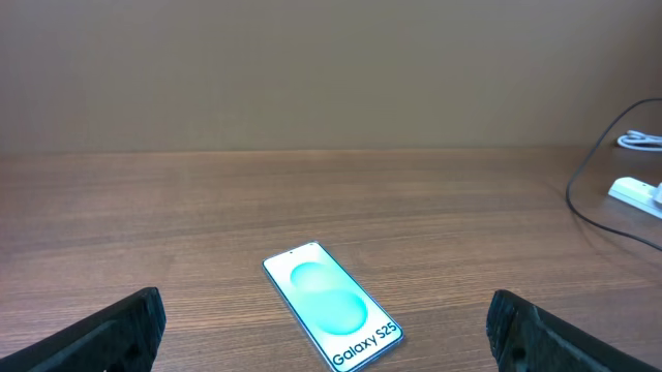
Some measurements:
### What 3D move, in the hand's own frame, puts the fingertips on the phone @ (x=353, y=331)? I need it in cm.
The gripper should go 1.9 centimetres right, 16.0 centimetres down and 12.8 centimetres forward.

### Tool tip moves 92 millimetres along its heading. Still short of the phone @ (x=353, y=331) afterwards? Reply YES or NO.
YES

